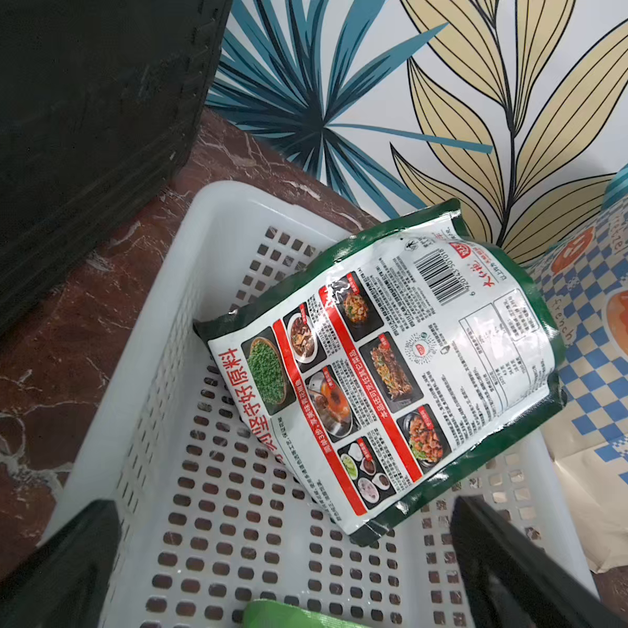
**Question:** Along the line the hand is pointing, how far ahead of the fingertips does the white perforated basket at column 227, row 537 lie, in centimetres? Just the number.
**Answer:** 7.0

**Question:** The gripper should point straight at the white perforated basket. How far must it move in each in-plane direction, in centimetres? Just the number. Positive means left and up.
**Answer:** 3.4, -12.2

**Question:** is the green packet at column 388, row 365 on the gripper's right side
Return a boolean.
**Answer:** true

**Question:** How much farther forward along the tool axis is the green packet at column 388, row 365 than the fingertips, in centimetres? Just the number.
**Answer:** 12.8

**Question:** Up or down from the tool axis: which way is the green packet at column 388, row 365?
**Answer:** down

